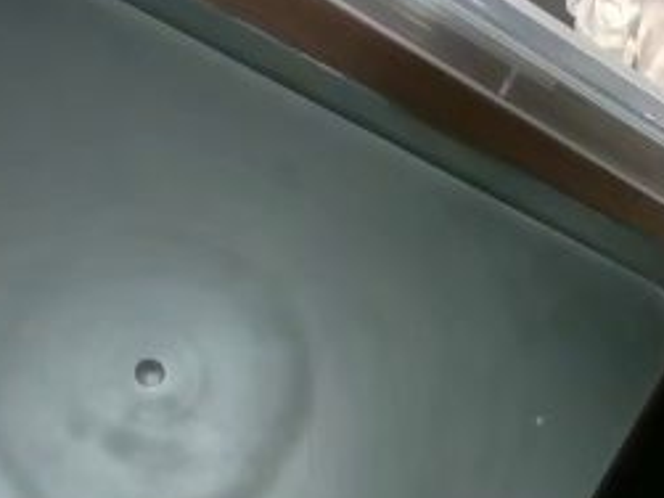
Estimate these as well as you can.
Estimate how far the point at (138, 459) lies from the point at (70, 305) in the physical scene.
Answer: Approximately 0.045 m.
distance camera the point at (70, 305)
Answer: Close to 0.240 m.
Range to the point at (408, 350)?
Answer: The point at (408, 350) sits about 0.233 m away.
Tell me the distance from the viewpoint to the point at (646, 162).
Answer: 0.219 m or so.
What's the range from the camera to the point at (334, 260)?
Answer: The point at (334, 260) sits about 0.231 m away.
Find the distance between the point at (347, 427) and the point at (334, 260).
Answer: Approximately 0.046 m.
